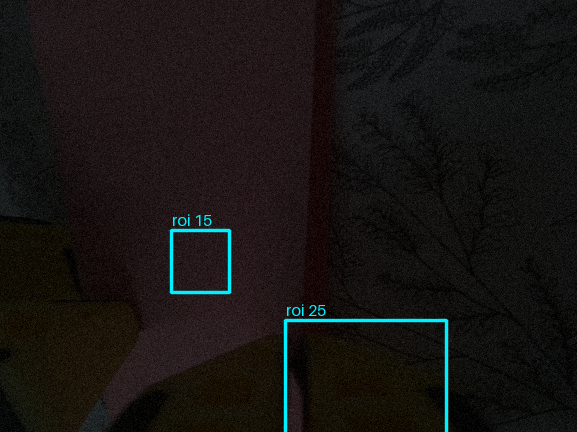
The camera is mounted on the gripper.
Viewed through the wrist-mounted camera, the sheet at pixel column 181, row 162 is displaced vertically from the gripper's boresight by 44 millimetres up.
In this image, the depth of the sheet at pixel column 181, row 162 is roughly 98 millimetres.
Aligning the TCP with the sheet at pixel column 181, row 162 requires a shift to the left.
